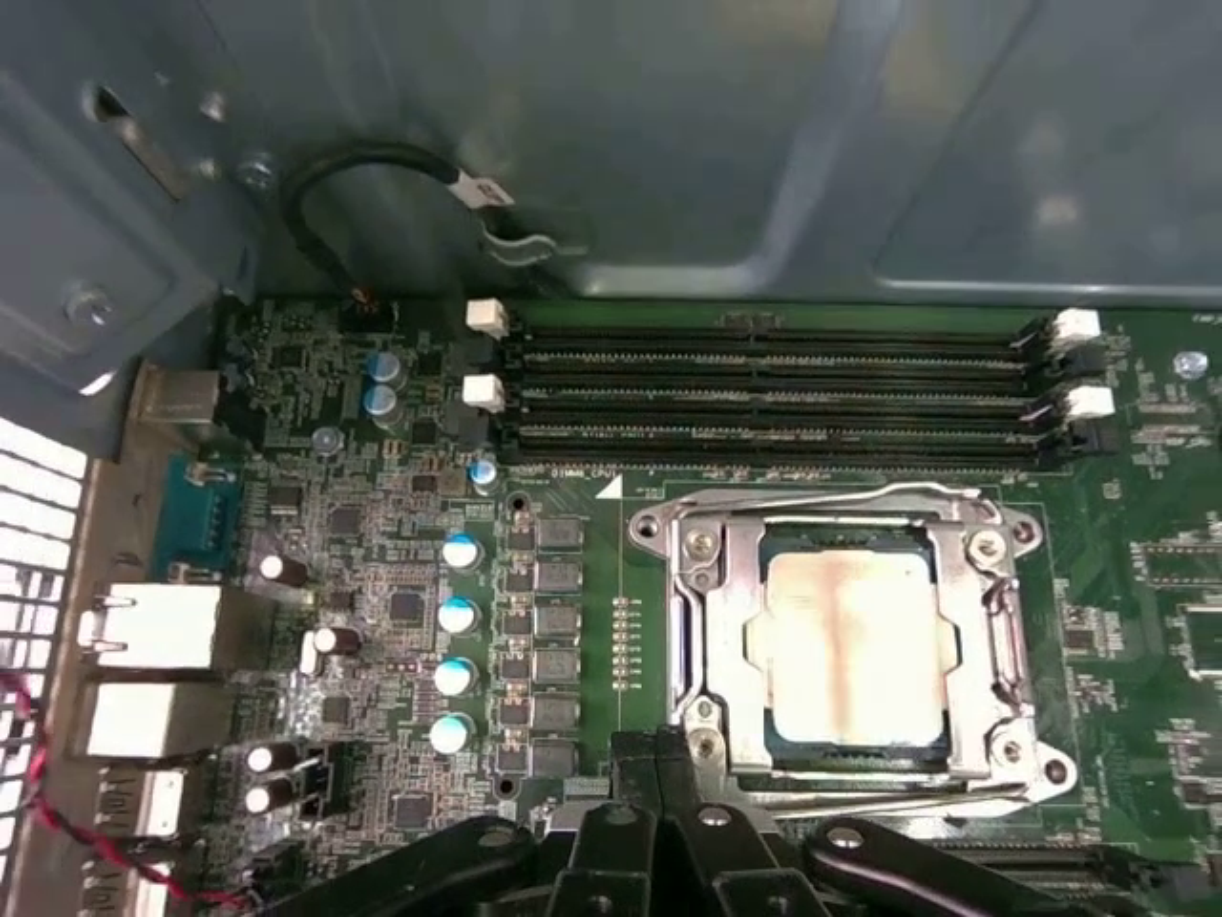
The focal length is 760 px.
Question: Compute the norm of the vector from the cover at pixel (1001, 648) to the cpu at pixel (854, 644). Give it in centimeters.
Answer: roughly 3.6 cm

